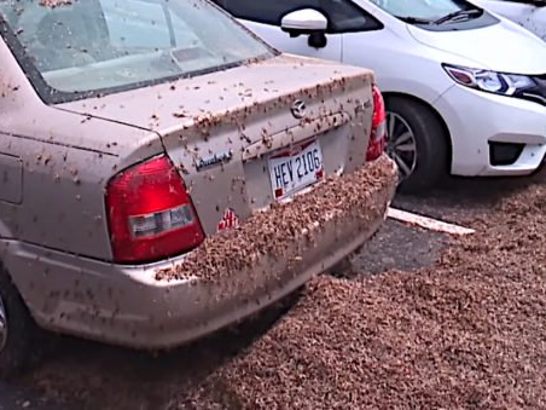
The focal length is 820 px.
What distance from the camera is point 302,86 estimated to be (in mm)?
3337

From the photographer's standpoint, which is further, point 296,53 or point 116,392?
point 296,53

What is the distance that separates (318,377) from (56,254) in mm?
1078

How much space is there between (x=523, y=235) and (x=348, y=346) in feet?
5.89

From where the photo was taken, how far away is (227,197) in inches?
116

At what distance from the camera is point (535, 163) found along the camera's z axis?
524 cm

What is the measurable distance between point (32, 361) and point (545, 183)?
3687 millimetres

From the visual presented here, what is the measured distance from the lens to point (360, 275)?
165 inches

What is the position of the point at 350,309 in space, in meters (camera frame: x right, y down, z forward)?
(0.33, 0.44, 3.51)

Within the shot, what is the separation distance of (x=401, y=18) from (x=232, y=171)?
3013 millimetres

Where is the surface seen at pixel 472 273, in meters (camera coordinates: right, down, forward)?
(1.00, 0.34, 4.14)

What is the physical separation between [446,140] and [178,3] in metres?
2.10

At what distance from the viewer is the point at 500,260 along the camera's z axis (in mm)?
4281

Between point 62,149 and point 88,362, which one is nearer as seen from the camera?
point 62,149

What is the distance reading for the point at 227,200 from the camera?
2950 mm

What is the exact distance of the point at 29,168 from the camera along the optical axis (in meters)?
2.86

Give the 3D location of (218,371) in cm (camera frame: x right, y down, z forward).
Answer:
(-21, 65, 319)

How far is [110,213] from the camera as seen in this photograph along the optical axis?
2695mm

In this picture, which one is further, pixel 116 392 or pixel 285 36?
pixel 285 36

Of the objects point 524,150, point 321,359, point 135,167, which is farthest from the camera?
point 524,150

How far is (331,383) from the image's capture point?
3091 mm

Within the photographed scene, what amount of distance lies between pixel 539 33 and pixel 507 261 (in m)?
4.11

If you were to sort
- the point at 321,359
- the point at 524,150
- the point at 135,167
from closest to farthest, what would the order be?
the point at 135,167 < the point at 321,359 < the point at 524,150
